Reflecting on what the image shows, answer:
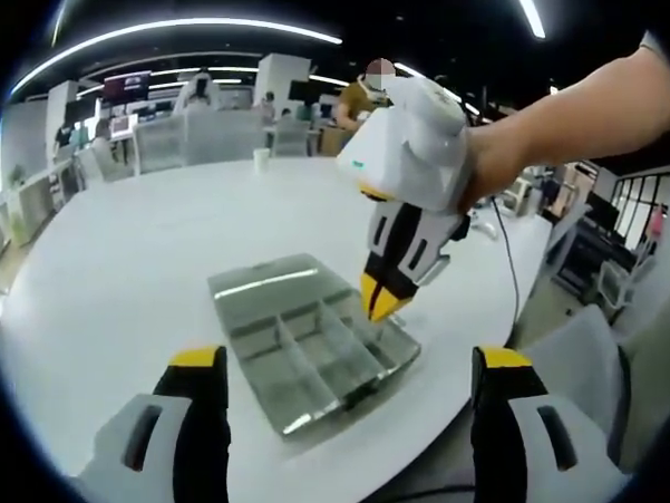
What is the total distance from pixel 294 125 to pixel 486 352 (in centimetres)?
304.6

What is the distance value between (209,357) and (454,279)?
439mm

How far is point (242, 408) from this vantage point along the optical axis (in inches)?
7.17

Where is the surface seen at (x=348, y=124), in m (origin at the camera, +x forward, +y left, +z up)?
(1.555, -0.089, 0.929)

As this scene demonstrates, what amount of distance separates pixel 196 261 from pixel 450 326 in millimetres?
425

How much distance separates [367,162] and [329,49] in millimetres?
5445

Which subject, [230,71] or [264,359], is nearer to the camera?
[264,359]

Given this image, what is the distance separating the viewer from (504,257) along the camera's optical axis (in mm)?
536

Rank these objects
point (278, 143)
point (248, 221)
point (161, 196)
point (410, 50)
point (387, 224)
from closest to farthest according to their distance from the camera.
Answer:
point (387, 224) < point (248, 221) < point (161, 196) < point (278, 143) < point (410, 50)

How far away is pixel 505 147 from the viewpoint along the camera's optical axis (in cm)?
13.6

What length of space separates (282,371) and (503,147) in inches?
11.65

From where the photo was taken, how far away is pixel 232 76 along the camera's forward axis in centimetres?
370.5

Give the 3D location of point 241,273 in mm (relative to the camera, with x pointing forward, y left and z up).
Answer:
(320, 134, -32)

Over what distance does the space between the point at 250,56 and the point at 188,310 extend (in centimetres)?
567.7

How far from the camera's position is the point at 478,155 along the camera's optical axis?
13.8cm

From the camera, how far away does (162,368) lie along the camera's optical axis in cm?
19.0

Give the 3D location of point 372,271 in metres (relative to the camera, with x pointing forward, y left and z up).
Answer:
(0.211, -0.034, -0.018)

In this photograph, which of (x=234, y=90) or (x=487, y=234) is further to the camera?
(x=234, y=90)

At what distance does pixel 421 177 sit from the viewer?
0.389 ft

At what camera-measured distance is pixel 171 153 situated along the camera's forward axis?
4.539ft

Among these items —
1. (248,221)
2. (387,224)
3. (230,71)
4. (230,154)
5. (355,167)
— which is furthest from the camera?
(230,71)

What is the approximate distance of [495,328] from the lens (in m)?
0.311

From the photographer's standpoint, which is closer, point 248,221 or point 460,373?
point 460,373
